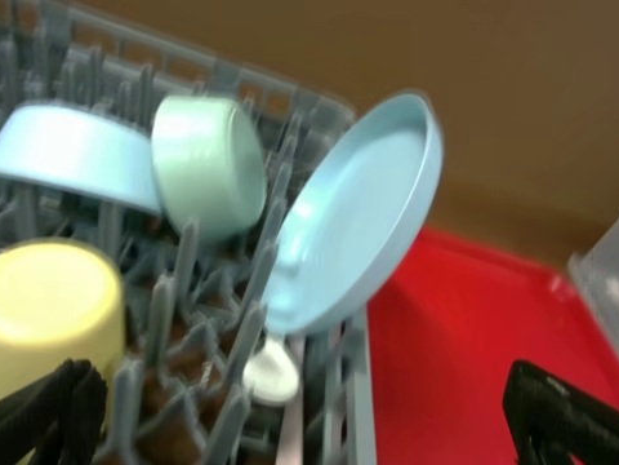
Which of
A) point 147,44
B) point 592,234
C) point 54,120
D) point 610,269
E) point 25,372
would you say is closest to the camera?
point 25,372

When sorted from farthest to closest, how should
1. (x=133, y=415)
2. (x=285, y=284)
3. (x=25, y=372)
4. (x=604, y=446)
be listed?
(x=285, y=284)
(x=133, y=415)
(x=25, y=372)
(x=604, y=446)

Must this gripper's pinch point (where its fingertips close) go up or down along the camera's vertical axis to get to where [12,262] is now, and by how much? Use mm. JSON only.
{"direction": "up", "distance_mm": 21}

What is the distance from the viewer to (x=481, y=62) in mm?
567

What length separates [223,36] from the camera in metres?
0.552

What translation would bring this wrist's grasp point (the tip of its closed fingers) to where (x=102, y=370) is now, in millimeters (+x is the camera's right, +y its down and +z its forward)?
(-89, 27, 87)

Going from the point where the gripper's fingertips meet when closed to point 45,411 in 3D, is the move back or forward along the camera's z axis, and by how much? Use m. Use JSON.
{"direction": "back", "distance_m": 0.020}

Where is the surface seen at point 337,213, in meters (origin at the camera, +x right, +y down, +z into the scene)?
(0.023, -0.015, 0.348)

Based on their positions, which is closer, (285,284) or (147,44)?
(285,284)

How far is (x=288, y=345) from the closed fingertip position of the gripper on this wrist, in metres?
0.203

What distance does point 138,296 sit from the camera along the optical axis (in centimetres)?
30.3

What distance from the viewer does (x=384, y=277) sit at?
0.219 m

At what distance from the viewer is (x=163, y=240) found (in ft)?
1.124

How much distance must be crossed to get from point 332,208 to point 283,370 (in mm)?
154

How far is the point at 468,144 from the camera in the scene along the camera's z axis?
64.5 cm

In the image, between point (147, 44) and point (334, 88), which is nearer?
point (147, 44)

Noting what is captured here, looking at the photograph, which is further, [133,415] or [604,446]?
[133,415]

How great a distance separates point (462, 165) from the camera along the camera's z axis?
0.670m

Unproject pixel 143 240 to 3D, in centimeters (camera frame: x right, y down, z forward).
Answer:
(-13.5, 0.7, 33.8)

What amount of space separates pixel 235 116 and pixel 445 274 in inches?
11.48

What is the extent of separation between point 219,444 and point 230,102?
222mm

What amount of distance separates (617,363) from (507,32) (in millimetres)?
414

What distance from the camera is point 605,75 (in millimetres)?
577

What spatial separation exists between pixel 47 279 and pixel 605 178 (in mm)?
790

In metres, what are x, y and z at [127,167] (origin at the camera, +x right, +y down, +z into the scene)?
(-0.113, -0.040, 0.257)

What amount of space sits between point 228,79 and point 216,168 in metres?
0.229

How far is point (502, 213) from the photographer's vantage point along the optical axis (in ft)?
2.062
